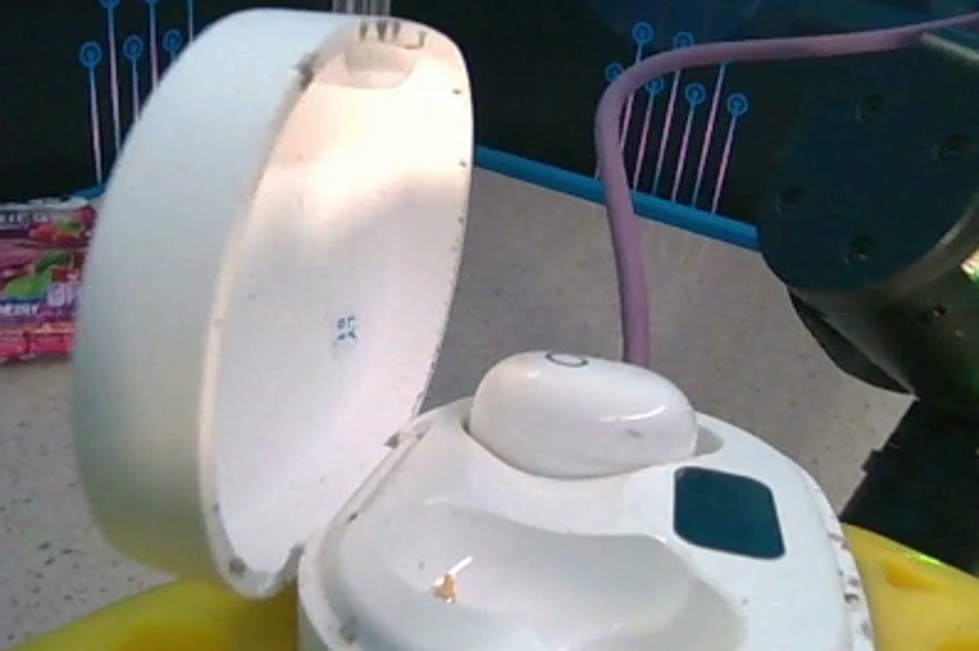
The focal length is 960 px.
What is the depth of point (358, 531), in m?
0.066
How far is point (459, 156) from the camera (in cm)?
9.4
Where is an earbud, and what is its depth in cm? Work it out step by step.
Pixel: (556, 413)
Edge pixels: (469, 415), (694, 415)
Apparent size = 694 - 469 = 225 px
Actual size ≈ 1.9 cm
Distance from the camera = focal length · actual size / apparent size = 960 · 1.9 / 225 = 8.1 cm
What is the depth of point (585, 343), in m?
0.563
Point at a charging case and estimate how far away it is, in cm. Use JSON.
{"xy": [637, 647], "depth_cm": 5.9}
